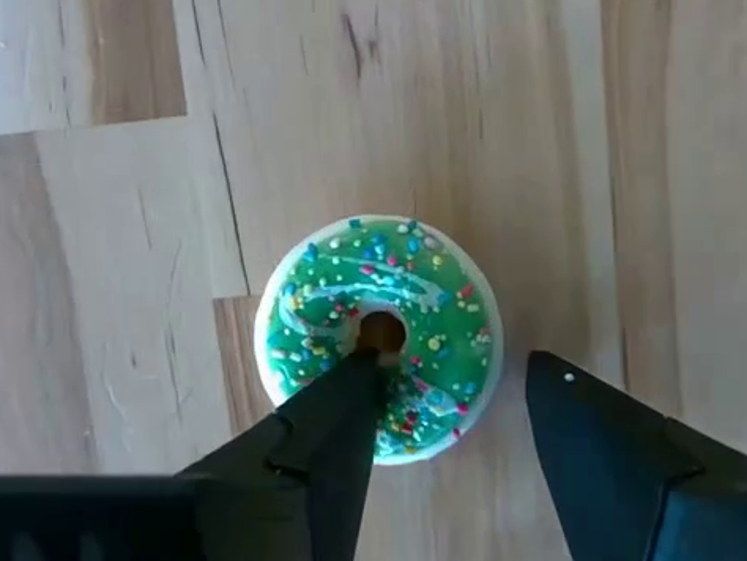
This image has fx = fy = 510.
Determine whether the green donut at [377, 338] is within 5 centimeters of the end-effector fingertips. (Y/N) Y
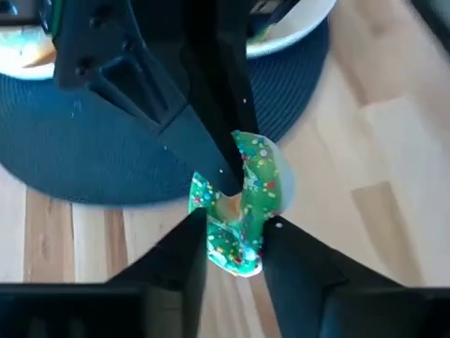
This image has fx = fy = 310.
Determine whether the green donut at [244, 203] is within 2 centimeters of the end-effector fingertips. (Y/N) Y
